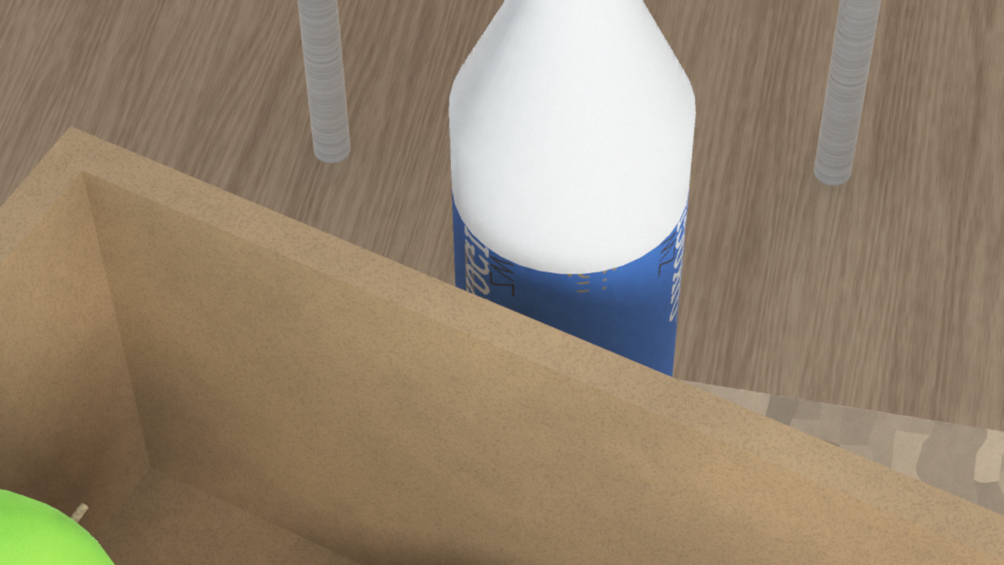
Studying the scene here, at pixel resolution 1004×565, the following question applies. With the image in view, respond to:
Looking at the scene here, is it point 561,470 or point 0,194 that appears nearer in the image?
point 561,470

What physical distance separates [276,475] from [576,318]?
136mm

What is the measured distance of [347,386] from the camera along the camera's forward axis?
726mm

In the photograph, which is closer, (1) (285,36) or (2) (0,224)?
(2) (0,224)

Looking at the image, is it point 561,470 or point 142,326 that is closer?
point 561,470

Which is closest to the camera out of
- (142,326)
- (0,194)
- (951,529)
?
(951,529)

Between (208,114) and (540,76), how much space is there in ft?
3.702

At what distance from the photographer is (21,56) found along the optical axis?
1803 mm

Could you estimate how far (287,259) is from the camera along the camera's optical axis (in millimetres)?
688

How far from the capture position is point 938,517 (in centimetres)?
62.9

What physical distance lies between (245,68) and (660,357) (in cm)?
107.3

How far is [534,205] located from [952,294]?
1.017 m

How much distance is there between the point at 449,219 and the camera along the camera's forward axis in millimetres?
1698

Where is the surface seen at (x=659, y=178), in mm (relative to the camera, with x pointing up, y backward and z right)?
(31, -688, 47)

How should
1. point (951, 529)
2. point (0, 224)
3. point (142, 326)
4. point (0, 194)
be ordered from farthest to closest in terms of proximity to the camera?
point (0, 194) > point (142, 326) > point (0, 224) > point (951, 529)

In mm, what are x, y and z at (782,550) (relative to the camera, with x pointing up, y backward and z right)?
(-79, -671, 82)

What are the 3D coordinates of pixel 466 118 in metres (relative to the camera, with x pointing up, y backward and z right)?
(0.050, -0.690, -0.011)

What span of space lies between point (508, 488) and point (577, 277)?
0.072m

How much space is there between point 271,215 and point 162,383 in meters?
0.115

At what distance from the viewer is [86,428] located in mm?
780

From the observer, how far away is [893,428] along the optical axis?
0.853m

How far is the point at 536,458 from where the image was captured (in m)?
0.702

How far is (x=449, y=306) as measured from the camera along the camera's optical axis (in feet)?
2.216
